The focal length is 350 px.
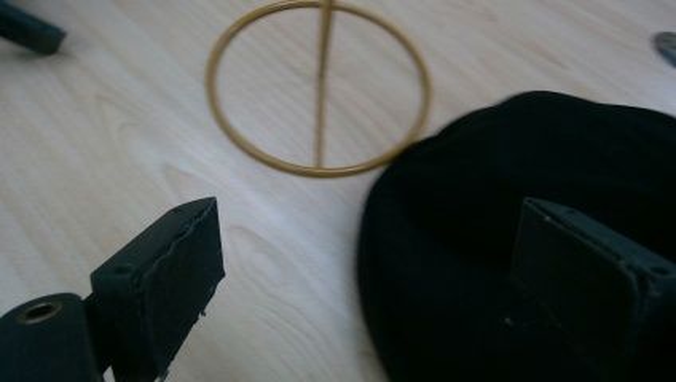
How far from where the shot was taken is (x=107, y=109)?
21.9 centimetres

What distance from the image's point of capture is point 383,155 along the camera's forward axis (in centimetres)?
22.4

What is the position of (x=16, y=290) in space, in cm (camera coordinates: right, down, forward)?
(-16.0, 4.9, 17.2)

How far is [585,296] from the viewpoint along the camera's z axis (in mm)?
68

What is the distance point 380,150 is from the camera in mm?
228

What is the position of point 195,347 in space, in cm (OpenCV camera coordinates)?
(-7.0, 7.7, 17.0)

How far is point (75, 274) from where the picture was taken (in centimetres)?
17.7

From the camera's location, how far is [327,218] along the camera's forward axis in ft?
0.671

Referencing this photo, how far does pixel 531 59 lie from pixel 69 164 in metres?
0.340

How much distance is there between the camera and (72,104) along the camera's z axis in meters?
0.218

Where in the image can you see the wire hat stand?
[319, 88]

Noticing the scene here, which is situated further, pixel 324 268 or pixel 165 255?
pixel 324 268

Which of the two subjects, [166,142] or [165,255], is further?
[166,142]

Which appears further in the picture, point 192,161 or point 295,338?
point 192,161

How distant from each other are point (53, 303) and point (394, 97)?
0.225 m

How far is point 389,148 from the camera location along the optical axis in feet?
0.751

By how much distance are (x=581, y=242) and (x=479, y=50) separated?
25.3 cm
